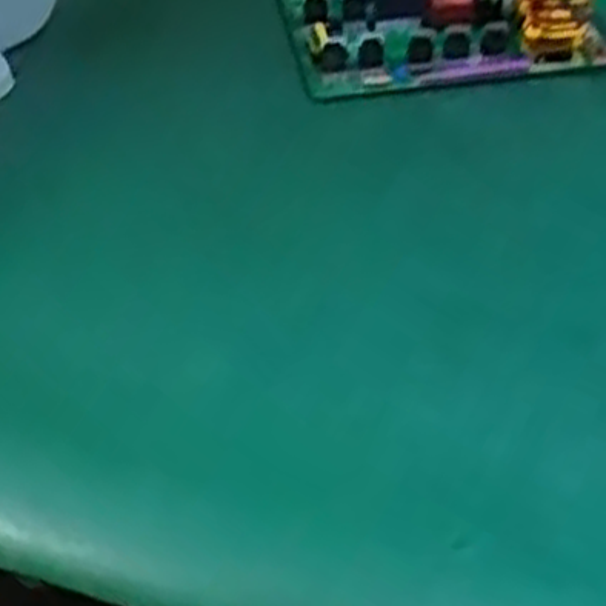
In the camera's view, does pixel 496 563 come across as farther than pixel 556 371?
No

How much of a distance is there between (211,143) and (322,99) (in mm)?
92

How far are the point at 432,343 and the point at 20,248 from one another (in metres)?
0.23

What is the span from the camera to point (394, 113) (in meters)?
0.72

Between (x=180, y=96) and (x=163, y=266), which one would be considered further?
(x=180, y=96)

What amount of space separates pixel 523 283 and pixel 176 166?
206 mm

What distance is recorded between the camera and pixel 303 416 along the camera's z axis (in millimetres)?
584

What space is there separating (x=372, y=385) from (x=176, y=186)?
15.4 cm

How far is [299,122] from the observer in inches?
27.04

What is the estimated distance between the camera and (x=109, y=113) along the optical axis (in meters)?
0.69

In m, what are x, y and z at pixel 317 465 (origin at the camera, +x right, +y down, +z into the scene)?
(0.007, 0.080, 0.565)

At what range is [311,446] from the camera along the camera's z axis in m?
0.57

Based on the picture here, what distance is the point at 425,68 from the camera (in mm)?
737

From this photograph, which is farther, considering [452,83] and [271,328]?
[452,83]

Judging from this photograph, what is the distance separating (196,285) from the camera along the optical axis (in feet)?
1.98

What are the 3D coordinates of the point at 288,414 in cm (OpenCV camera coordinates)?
(-0.7, 5.6, 58.3)

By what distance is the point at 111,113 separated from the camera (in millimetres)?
691

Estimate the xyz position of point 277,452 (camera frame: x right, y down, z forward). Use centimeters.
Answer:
(-1.3, 7.4, 56.8)

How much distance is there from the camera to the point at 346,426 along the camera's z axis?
22.87 inches

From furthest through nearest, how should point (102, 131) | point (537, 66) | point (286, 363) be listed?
point (537, 66), point (102, 131), point (286, 363)

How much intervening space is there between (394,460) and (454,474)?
3.0cm

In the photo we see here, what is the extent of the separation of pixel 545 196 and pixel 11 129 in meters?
0.32

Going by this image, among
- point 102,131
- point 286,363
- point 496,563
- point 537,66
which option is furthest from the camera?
point 537,66
